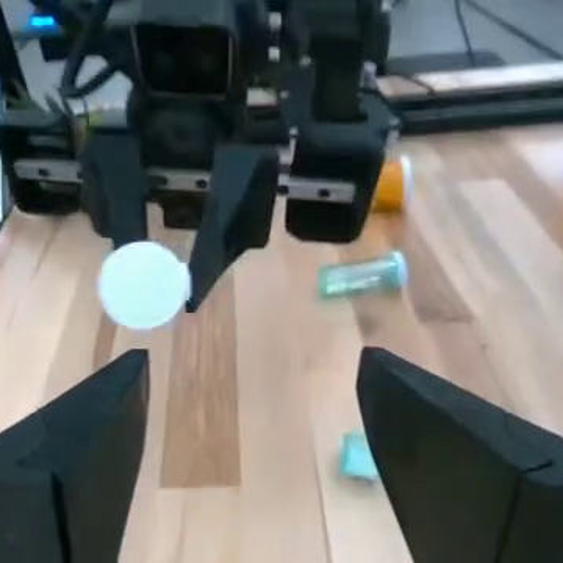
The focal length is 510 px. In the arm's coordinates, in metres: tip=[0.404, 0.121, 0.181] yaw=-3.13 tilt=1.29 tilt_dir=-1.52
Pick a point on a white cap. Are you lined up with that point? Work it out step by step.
White cap: pixel (144, 280)
Where the gripper would land, going straight down: below the image
Gap right in the image: about -0.030 m
Gap up in the image: about 0.045 m
Image right, in the arm's axes = (cos(yaw), sin(yaw)) = (cos(-3.13), sin(-3.13)) = (-1.000, -0.012)
Image up, in the arm's axes = (-sin(yaw), cos(yaw)) = (0.012, -1.000)
Move = gap right * image right + gap up * image up = -0.030 * (-1.000, -0.012) + 0.045 * (0.012, -1.000) = (0.031, -0.045) m
New position = tip + move = (0.404, 0.121) + (0.031, -0.045) = (0.435, 0.076) m
Distance to move = sqrt(0.031^2 + (-0.045)^2) = 0.055 m
Lined up (within 0.02 m)? 0.055 >= 0.02, so no
